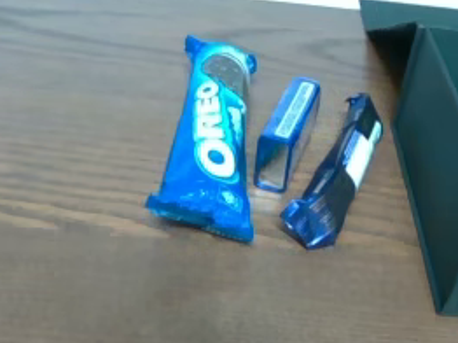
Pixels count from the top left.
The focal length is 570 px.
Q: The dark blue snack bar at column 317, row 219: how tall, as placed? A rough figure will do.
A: The dark blue snack bar at column 317, row 219 stands 3 cm high.
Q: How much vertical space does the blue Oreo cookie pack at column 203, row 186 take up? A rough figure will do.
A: The blue Oreo cookie pack at column 203, row 186 stands 4 cm high.
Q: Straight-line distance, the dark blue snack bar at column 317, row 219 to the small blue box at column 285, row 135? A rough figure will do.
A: From the dark blue snack bar at column 317, row 219 to the small blue box at column 285, row 135 it is 6 cm.
